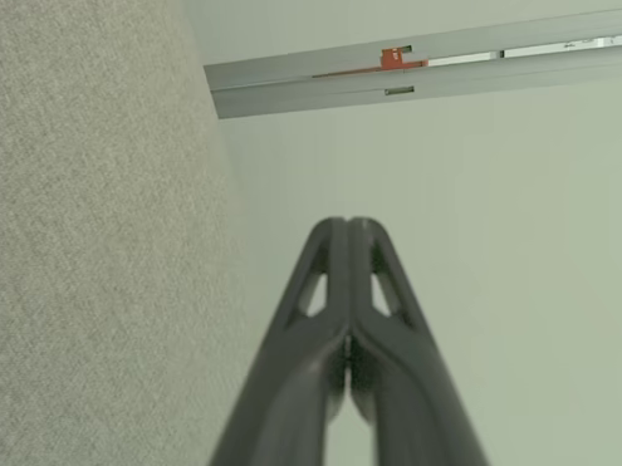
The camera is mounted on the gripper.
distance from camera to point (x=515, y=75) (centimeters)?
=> 70.5 cm.
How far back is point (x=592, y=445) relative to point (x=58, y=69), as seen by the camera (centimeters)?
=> 78.7 cm.
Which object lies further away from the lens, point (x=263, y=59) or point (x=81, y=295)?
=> Point (x=263, y=59).
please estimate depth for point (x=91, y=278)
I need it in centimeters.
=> 25.8 cm.
